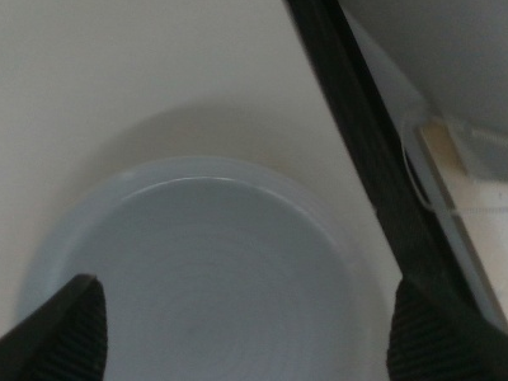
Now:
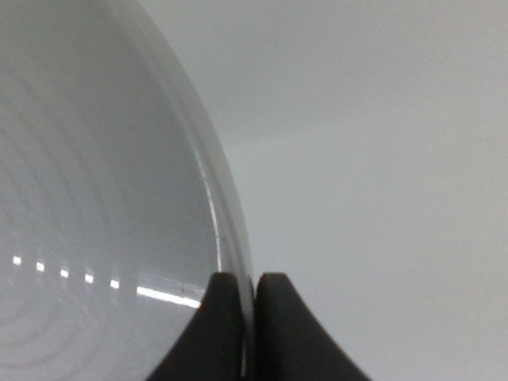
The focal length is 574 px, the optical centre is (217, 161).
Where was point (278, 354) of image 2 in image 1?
on the gripper
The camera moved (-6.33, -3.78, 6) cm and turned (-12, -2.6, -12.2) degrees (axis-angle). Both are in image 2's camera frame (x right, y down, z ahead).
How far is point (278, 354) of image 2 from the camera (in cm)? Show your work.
In image 1: it moves with the camera, so can't triangulate
Depth ≈ 8.6 cm
